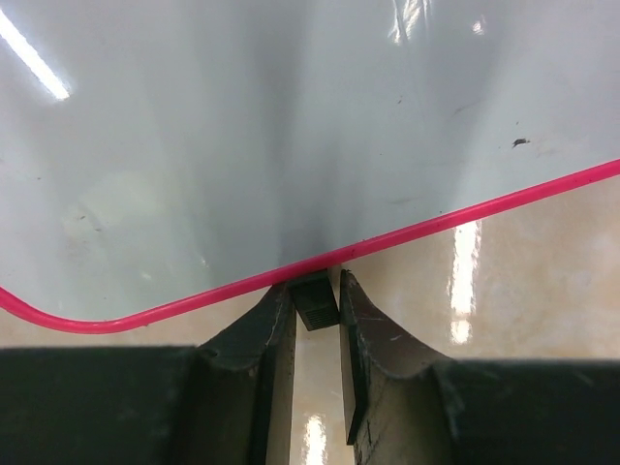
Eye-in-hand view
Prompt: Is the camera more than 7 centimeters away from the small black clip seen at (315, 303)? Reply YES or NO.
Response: YES

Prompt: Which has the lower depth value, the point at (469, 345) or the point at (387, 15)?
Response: The point at (387, 15)

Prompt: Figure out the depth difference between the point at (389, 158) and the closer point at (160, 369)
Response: 10.5 centimeters

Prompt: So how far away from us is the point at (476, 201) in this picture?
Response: 14.4 centimeters

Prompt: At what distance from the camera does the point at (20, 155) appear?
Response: 13.8 centimeters

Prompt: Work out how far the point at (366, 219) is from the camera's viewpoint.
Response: 14.5 centimeters

